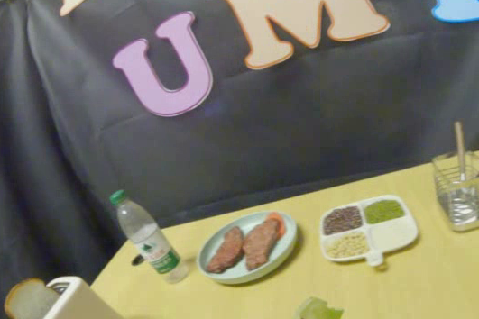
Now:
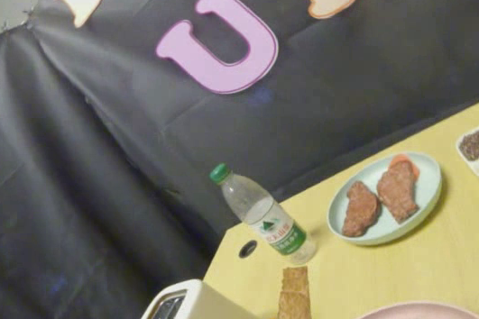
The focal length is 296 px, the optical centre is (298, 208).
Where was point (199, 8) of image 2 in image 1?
[158, 32]
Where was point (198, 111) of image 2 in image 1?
[131, 124]
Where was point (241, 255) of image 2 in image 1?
[133, 263]
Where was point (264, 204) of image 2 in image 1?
[149, 229]
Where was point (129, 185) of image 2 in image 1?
[57, 177]
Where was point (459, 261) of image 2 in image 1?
[274, 314]
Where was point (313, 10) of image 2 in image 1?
[249, 59]
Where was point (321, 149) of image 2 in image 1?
[224, 184]
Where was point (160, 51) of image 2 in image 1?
[115, 61]
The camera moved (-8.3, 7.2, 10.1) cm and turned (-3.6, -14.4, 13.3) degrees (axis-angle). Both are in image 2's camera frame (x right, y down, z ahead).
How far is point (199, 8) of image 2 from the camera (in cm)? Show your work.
In image 1: (158, 32)
Lens distortion: too large to triangulate
Depth by eye: about 55.3 cm
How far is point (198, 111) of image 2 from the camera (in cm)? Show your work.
In image 1: (131, 124)
Lens distortion: too large to triangulate
Depth by eye: about 74.4 cm
